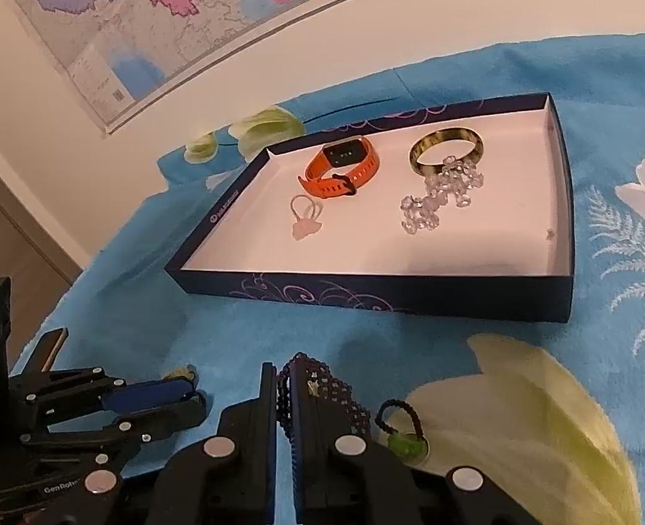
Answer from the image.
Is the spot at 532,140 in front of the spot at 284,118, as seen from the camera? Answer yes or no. Yes.
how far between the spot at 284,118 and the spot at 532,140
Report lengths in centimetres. ~31.4 centimetres
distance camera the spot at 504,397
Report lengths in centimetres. I'd estimate 14.0 centimetres.
